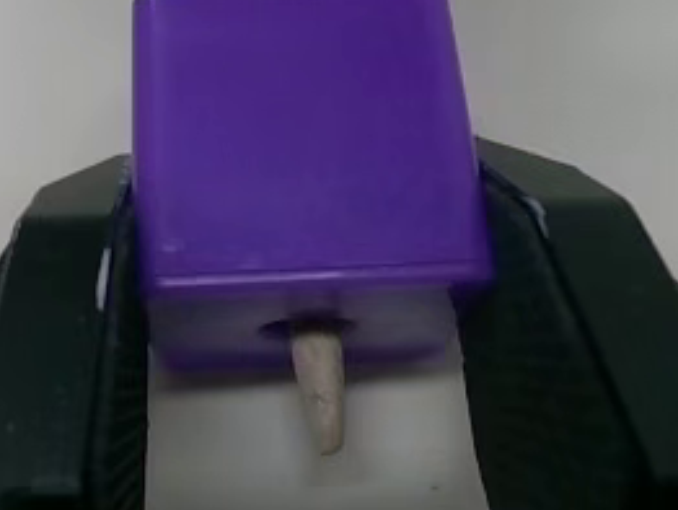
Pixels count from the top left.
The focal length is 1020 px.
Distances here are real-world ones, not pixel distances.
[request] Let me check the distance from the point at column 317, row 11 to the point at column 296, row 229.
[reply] around 2.1 centimetres
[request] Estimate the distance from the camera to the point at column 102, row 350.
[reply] around 6.6 centimetres
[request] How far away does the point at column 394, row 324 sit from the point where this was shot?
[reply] around 9.2 centimetres
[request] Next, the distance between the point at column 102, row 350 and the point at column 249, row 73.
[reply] around 3.1 centimetres
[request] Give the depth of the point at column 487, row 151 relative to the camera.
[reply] around 9.2 centimetres
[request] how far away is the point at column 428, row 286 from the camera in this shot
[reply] around 8.2 centimetres
